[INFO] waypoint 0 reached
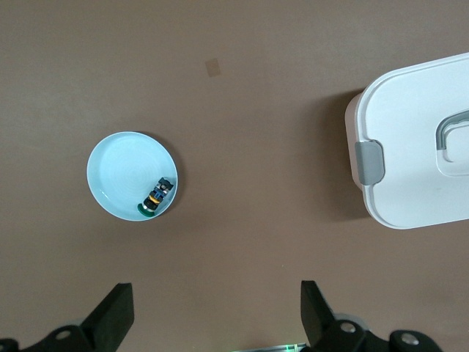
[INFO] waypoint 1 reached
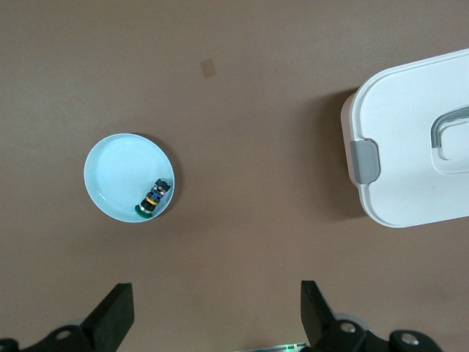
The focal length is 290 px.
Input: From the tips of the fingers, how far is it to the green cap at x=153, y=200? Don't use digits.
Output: Forty-two centimetres
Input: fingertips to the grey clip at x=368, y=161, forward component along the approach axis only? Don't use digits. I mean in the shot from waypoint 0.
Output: Twenty-five centimetres
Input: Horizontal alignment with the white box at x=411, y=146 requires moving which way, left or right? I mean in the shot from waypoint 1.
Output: Right
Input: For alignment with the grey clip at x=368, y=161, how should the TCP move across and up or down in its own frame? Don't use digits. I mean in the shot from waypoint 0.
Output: Right twenty centimetres; up seven centimetres
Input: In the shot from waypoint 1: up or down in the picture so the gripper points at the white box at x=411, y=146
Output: Up
